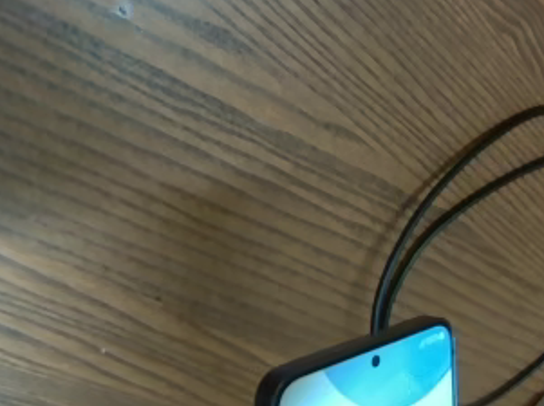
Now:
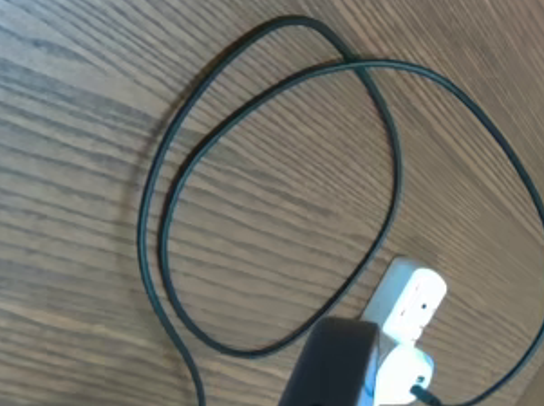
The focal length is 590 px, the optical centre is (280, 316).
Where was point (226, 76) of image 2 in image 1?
[478, 160]
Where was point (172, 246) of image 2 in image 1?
[395, 309]
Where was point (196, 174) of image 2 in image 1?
[431, 246]
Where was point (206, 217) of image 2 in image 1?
[430, 285]
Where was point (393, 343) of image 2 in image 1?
out of view
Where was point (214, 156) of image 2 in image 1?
[450, 231]
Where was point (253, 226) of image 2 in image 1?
[469, 297]
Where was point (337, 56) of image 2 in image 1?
out of view
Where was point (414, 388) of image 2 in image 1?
out of view
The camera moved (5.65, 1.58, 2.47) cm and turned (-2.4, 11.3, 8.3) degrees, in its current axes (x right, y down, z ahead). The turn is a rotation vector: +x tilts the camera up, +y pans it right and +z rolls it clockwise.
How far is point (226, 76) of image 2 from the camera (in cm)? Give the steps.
In image 1: (478, 160)
Lens distortion: small
Without the rotation = (478, 160) rotated by (2.4, -11.3, -8.3) degrees = (332, 122)
Shift in x = 332 - 226 = 106 px
Pixels from centre = 332 - 280 = 52 px
Depth = (focal length * move right - pixels from centre * move ahead) / shift = (590 * 5.65 - 52 * 2.47) / 106 = (3333.5 - 128.44) / 106 = 3205.06 / 106 = 30.2 cm
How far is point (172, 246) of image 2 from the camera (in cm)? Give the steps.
In image 1: (395, 309)
Lens distortion: small
Without the rotation = (395, 309) rotated by (2.4, -11.3, -8.3) degrees = (274, 277)
Shift in x = 274 - 172 = 102 px
Pixels from centre = 274 - 280 = -6 px
Depth = (focal length * move right - pixels from centre * move ahead) / shift = (590 * 5.65 - (-6) * 2.47) / 102 = (3333.5 - (-14.82)) / 102 = 3348.32 / 102 = 32.8 cm
